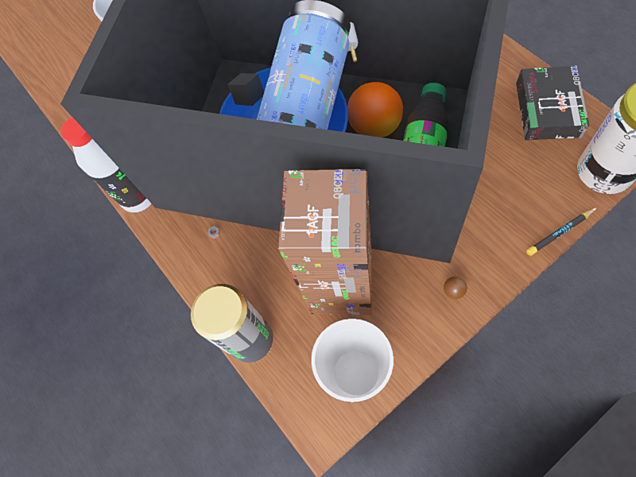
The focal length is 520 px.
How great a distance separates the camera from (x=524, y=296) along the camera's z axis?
4.283 feet

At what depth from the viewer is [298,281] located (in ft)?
1.618

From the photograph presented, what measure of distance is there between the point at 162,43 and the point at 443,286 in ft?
1.403

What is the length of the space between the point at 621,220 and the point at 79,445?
4.853 ft

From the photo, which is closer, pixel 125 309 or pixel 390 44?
pixel 390 44

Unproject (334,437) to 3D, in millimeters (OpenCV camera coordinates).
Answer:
(17, 210, 553)

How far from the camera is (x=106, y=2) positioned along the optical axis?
0.735 m

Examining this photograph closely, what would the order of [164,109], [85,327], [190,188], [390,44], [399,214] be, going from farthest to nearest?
[85,327], [390,44], [190,188], [399,214], [164,109]

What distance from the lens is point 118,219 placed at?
1.524 meters

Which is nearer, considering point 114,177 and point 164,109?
point 164,109

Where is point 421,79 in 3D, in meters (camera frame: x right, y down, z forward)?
(0.138, -0.213, 0.700)

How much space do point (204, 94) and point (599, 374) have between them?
107.7 cm

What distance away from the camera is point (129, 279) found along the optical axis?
1447 millimetres

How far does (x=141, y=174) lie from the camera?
59.2 centimetres

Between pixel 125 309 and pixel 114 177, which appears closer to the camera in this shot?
pixel 114 177

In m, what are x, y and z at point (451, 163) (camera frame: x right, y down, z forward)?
(0.106, -0.059, 0.414)

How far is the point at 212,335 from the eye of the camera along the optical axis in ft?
1.549

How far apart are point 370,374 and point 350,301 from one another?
86 mm

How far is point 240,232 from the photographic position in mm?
657

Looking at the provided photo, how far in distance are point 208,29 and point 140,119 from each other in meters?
0.294

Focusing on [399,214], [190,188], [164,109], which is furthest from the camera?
[190,188]

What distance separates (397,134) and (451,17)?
153 mm

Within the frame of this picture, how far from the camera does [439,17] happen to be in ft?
1.962
